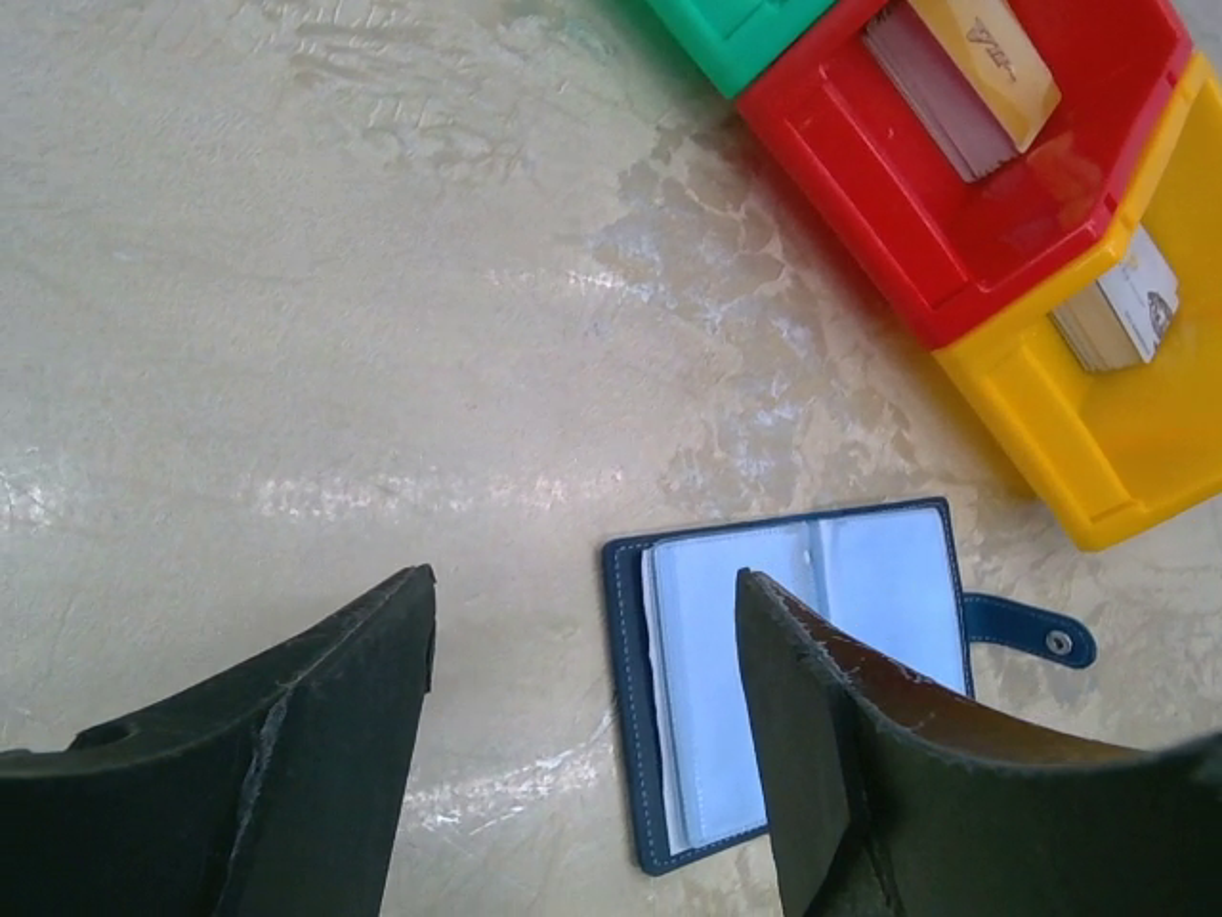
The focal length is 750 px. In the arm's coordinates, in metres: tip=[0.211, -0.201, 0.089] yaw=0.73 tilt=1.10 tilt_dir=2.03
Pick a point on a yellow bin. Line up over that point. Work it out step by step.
Yellow bin: pixel (1142, 425)
Where the gripper would land: (469, 593)
Offset right in the image ≈ 0.300 m
Offset up in the image ≈ 0.077 m
Image right, in the arm's axes = (cos(yaw), sin(yaw)) = (cos(0.73), sin(0.73)) = (0.745, 0.667)
Image up, in the arm's axes = (-sin(yaw), cos(yaw)) = (-0.667, 0.745)
Move = offset right * image right + offset up * image up = 0.300 * (0.745, 0.667) + 0.077 * (-0.667, 0.745) = (0.172, 0.257) m
Target = tip + move = (0.211, -0.201) + (0.172, 0.257) = (0.383, 0.056) m
Distance to move = sqrt(0.172^2 + 0.257^2) = 0.309 m
Lined up already (within 0.02 m)? 0.309 >= 0.02, so no
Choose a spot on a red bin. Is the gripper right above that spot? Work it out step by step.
Red bin: pixel (951, 249)
Where the gripper would land: (469, 593)
Offset right in the image ≈ 0.159 m
Offset up in the image ≈ 0.124 m
Image right, in the arm's axes = (cos(yaw), sin(yaw)) = (cos(0.73), sin(0.73)) = (0.745, 0.667)
Image up, in the arm's axes = (-sin(yaw), cos(yaw)) = (-0.667, 0.745)
Move = offset right * image right + offset up * image up = 0.159 * (0.745, 0.667) + 0.124 * (-0.667, 0.745) = (0.036, 0.198) m
Target = tip + move = (0.211, -0.201) + (0.036, 0.198) = (0.247, -0.003) m
Distance to move = sqrt(0.036^2 + 0.198^2) = 0.201 m
Lined up (within 0.02 m)? 0.201 >= 0.02, so no
